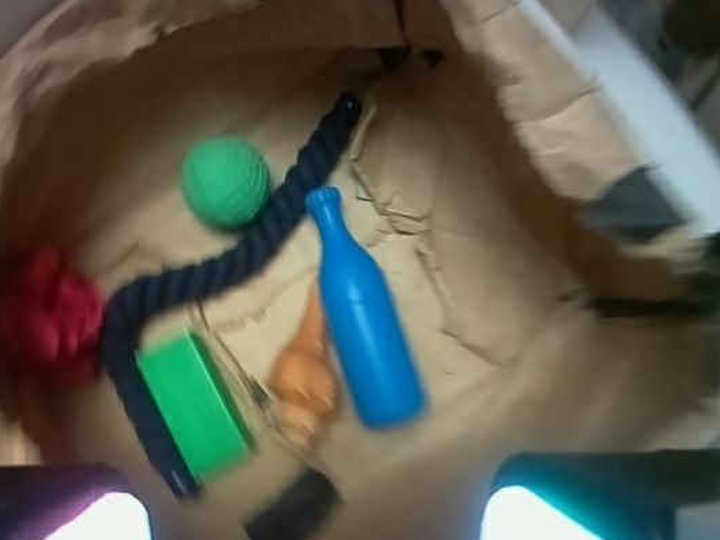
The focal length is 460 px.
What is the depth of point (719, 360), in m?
0.120
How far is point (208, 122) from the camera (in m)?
0.220
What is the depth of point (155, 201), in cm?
22.5
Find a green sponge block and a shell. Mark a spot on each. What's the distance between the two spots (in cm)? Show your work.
Green sponge block: at (197, 407), depth ≈ 20.4 cm
Shell: at (307, 373), depth ≈ 20.1 cm
Offset across the image ≈ 5.2 cm
Depth offset = 20.4 - 20.1 = 0.3 cm
Total distance = √(offset across the image² + depth offset²) = √(5.2² + 0.3²) = 5.2 cm
